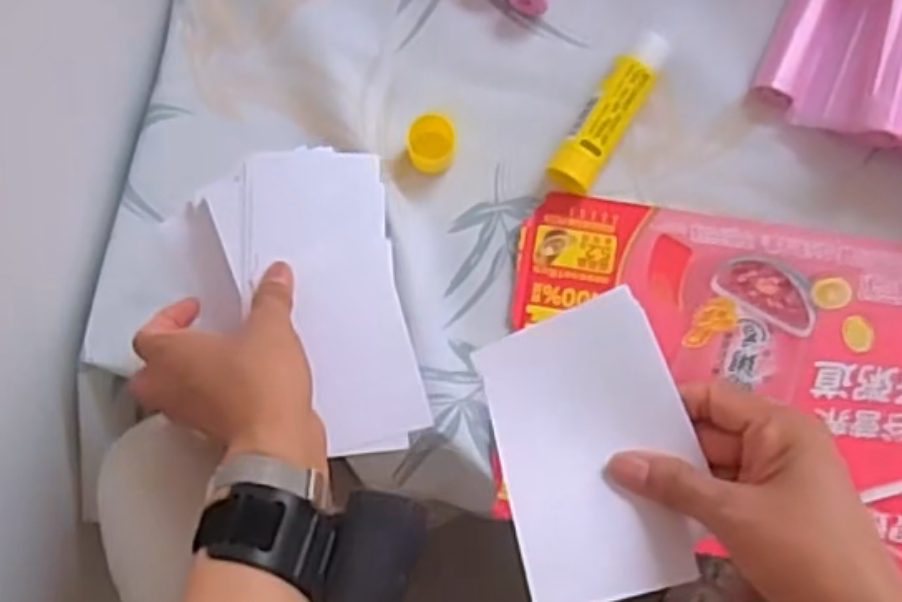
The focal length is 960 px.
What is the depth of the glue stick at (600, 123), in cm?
58.4
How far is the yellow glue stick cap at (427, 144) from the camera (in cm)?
58.7
